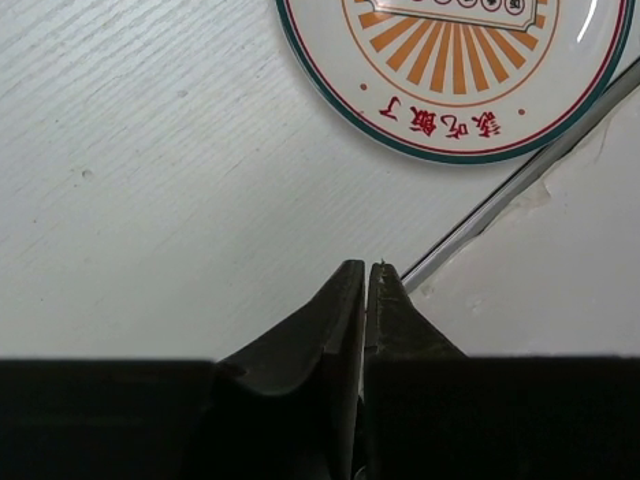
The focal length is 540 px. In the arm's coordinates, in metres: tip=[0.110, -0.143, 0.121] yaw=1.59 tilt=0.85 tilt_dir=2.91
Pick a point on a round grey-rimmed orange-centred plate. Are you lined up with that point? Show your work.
Round grey-rimmed orange-centred plate: at (456, 14)
Going straight down, the gripper lands at: (314, 235)
Gap right in the picture ≈ 0.067 m
Gap up in the picture ≈ 0.106 m
Picture right, in the arm's axes = (cos(yaw), sin(yaw)) = (cos(1.59), sin(1.59)) = (-0.019, 1.000)
Picture up, in the arm's axes = (-sin(yaw), cos(yaw)) = (-1.000, -0.019)
Move = gap right × picture right + gap up × picture up = 0.067 × (-0.019, 1.000) + 0.106 × (-1.000, -0.019) = (-0.107, 0.065) m
Goal = tip + move = (0.110, -0.143) + (-0.107, 0.065) = (0.003, -0.078) m
Length of the move = √((-0.107)² + 0.065²) = 0.125 m
Lined up (within 0.02 m)? 0.125 ≥ 0.02, so no
